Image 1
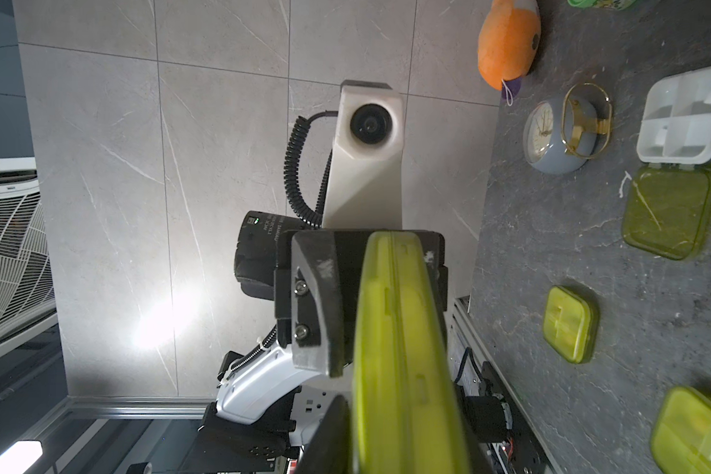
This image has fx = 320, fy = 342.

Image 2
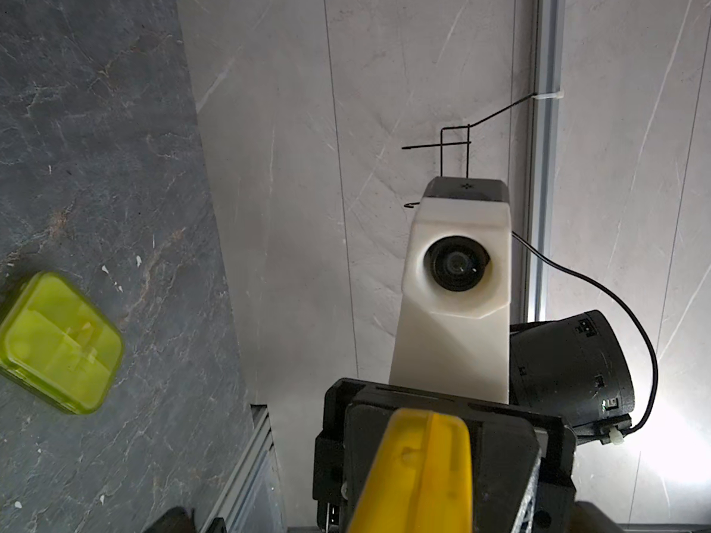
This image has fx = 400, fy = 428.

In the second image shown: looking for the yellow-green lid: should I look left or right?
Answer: left
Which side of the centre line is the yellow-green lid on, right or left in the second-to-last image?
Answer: right
